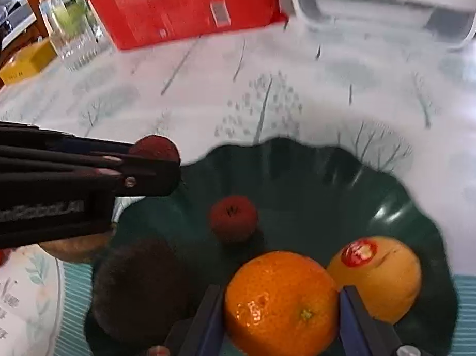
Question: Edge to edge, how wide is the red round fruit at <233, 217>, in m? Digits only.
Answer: 0.032

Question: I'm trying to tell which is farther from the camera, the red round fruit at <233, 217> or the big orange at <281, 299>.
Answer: red round fruit

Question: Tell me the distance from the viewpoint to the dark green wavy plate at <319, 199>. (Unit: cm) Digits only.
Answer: 22.5

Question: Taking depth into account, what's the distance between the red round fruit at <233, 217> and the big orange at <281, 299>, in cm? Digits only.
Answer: 10.5

